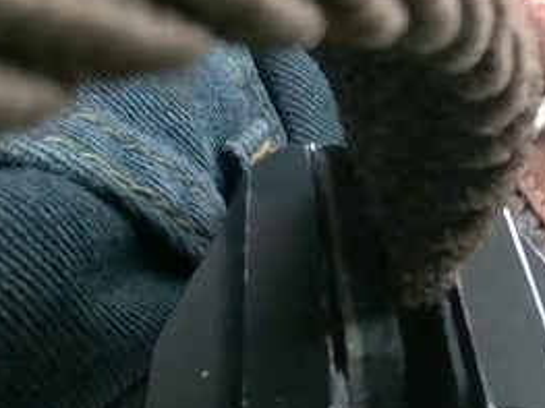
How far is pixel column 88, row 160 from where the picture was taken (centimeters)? 9.3 cm
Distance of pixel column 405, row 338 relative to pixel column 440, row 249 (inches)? 0.4 in
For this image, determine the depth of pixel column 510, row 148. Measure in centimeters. 5.6 cm
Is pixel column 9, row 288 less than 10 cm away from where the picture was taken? yes
